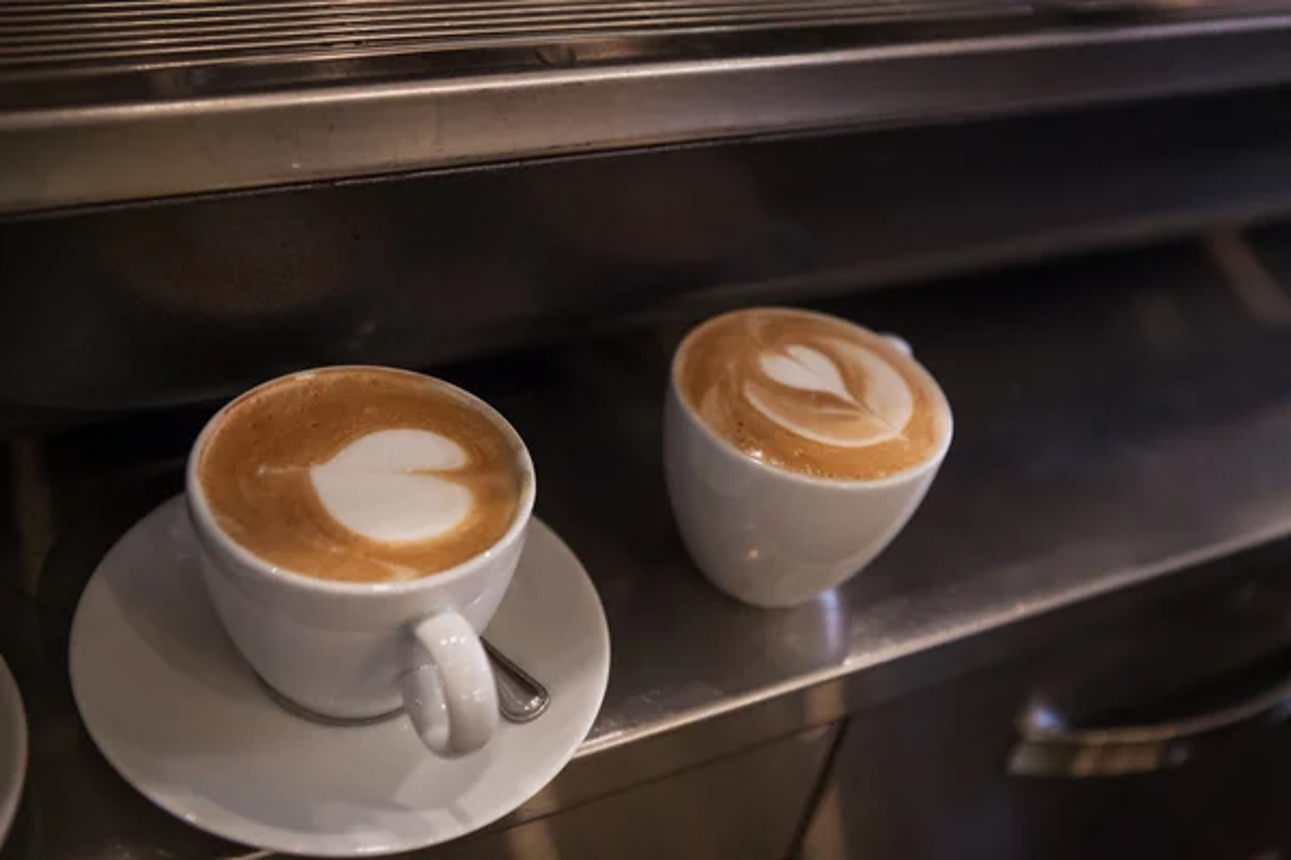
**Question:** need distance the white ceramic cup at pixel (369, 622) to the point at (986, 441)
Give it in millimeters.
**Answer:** 300

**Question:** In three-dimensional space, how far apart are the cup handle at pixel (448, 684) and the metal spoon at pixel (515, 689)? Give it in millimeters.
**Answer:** 73

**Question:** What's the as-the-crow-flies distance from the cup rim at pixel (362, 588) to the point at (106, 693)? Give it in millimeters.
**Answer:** 94

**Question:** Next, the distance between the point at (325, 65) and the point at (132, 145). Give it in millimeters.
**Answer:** 59

